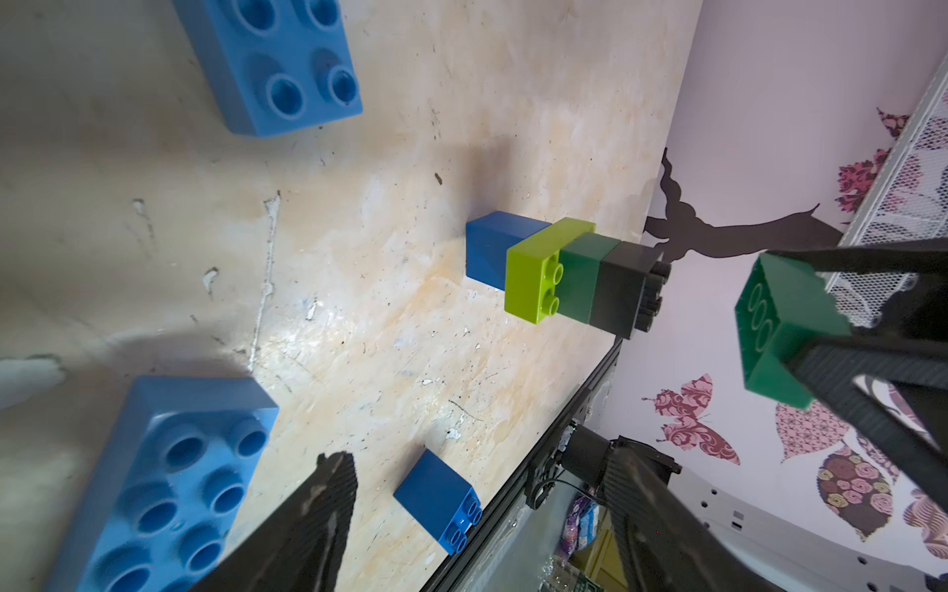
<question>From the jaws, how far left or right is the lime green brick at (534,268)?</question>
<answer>2.5 cm to the right</answer>
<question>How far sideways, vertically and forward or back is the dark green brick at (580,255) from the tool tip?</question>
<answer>4.6 cm to the right, then 3.2 cm up, then 7.6 cm forward</answer>
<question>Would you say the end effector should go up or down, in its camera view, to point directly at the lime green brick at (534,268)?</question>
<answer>up</answer>
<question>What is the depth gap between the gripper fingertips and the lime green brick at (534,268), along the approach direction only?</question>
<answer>7.0 cm</answer>
